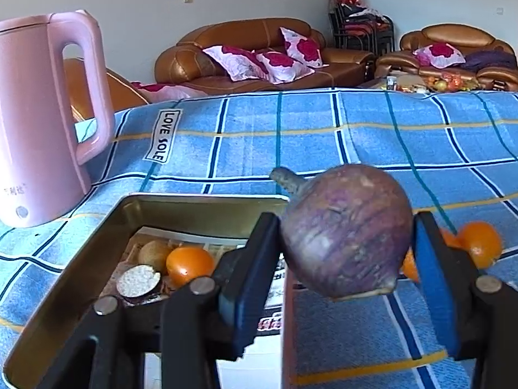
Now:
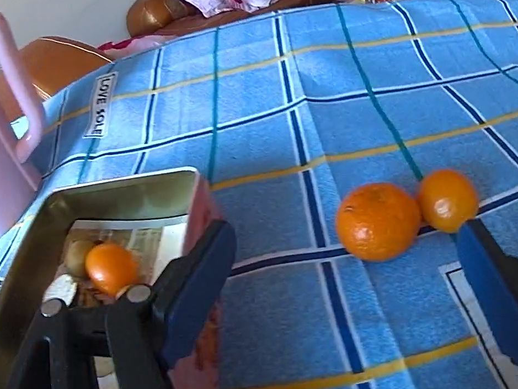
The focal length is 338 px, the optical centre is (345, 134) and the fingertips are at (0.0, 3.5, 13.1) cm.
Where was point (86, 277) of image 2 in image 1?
[165, 272]
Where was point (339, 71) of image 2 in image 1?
[387, 146]
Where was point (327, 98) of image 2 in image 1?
[378, 166]
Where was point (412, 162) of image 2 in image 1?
[448, 221]
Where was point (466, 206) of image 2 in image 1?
[494, 247]
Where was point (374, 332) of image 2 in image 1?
[429, 330]
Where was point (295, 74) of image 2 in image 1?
[350, 143]
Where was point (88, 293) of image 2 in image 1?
[167, 284]
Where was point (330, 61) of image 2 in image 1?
[379, 137]
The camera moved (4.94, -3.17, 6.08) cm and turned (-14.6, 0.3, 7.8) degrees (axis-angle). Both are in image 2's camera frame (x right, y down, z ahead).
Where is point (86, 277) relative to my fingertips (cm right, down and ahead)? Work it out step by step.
In image 1: (165, 272)
Lens distortion: too large to triangulate
Estimated depth ≈ 16.0 cm
Right of the camera ≈ -17.1 cm
Down from the camera ≈ 9.4 cm
Offset = (right, down, depth) − fingertips = (-17.1, 9.4, 16.0) − (0.0, 3.5, 13.1) = (-17.1, 5.9, 2.9) cm
Between the fingers? no
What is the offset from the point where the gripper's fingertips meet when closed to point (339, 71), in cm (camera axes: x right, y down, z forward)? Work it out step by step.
In image 1: (387, 146)
Lens distortion: small
Corrected for the turn = (387, 146) rotated by (14.6, -0.3, -7.8) degrees = (382, 53)
Shift in x = 382 − 339 = 43 px
Pixels from centre = 382 − 345 = 37 px
Depth = (focal length × move right − pixels from centre × move ahead) ÷ shift = (338 × 4.94 − 37 × 6.08) ÷ 43 = (1669.72 − 224.96) ÷ 43 = 1444.76 ÷ 43 = 33.6 cm
Right of the camera = (x − centre x) × depth ÷ focal length = (339 − 345) × 33.6 ÷ 338 = -0.6 cm
Down from the camera = (y − centre y) × depth ÷ focal length = (71 − 134) × 33.6 ÷ 338 = -6.3 cm
Offset = (right, down, depth) − fingertips = (-0.6, -6.3, 33.6) − (0.0, 3.5, 13.1) = (-0.6, -9.8, 20.5) cm
Between the fingers? no
